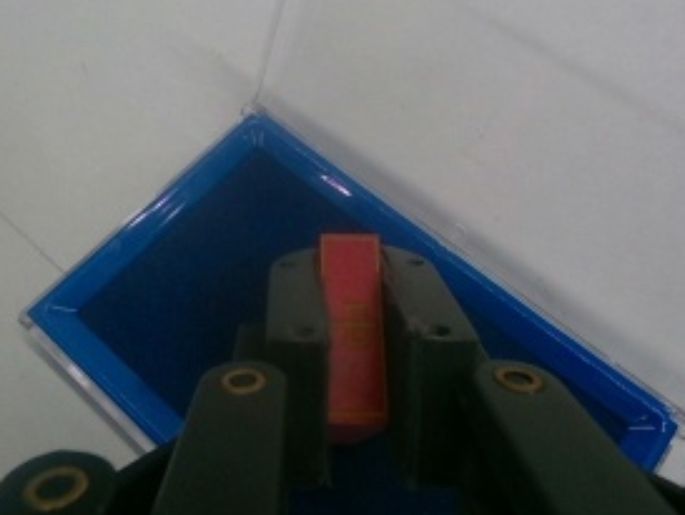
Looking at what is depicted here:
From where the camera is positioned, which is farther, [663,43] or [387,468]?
[663,43]

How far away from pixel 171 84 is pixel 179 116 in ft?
0.05

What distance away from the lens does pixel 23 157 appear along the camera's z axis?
162 millimetres

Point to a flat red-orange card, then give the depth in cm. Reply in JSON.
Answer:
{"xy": [350, 332], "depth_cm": 9.4}

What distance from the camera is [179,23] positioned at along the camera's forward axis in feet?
0.62

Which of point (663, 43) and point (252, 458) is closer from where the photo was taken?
point (252, 458)

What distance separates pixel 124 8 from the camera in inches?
7.51

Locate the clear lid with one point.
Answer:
(523, 126)

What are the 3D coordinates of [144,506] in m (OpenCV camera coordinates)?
(-0.023, 0.029, 0.062)

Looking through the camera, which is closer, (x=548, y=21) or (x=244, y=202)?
(x=244, y=202)

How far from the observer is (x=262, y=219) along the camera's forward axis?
5.66 inches

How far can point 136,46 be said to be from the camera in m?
0.18

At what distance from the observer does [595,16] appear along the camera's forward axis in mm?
210

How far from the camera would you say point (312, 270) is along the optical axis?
0.10 metres

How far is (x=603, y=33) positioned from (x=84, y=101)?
184mm

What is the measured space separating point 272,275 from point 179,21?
136mm

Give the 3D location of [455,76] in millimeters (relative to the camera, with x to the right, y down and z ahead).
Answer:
(38, -62, 191)

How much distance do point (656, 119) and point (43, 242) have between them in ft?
0.65

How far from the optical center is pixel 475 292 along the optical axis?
0.456ft
